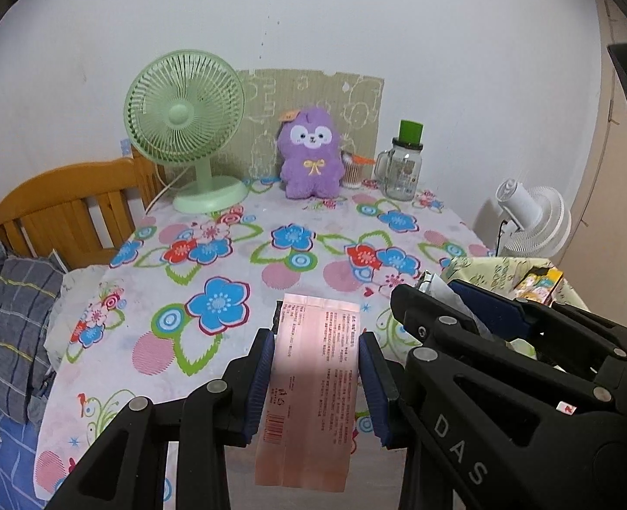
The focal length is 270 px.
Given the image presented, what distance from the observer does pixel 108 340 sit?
25.0 centimetres

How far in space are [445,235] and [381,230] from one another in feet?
0.44

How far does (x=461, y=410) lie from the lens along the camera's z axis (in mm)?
44

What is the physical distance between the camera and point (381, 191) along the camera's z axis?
643 millimetres

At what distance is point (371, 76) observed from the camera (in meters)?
0.55

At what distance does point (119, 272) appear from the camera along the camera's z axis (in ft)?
1.16

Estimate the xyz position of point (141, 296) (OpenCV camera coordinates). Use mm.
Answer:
(-241, 55, 316)

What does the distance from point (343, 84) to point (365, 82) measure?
0.06 m

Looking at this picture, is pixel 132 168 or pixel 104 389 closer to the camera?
pixel 104 389

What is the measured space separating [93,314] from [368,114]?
712mm

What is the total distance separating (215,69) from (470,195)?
2.698 feet

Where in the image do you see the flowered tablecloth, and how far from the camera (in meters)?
(241, 263), 0.385 meters

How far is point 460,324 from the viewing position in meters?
0.09

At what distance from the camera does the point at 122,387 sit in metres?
0.21

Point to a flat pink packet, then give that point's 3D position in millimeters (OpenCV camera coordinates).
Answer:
[311, 395], at (-1, 58, 101)

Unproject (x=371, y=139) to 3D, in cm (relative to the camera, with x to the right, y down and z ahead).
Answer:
(15.1, -30.6, 64.9)

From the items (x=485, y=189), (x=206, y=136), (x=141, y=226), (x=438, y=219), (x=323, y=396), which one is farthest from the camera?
(x=485, y=189)

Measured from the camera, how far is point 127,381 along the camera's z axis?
0.21 meters
